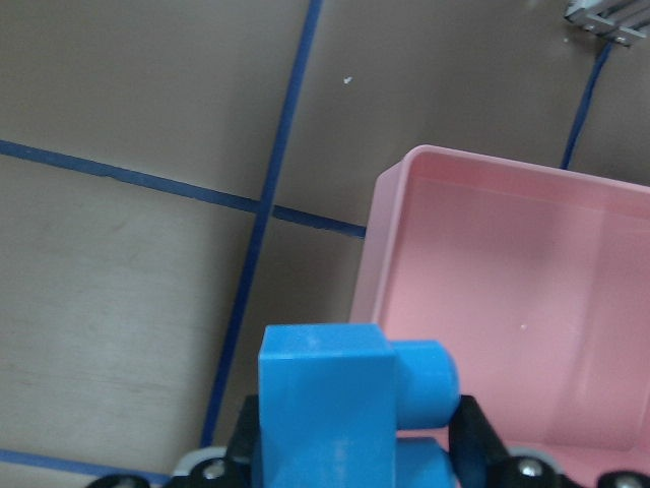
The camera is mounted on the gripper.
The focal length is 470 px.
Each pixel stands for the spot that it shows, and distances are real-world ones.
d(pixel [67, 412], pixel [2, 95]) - 25.2 cm.
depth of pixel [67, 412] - 38.0 cm.
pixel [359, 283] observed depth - 39.2 cm.
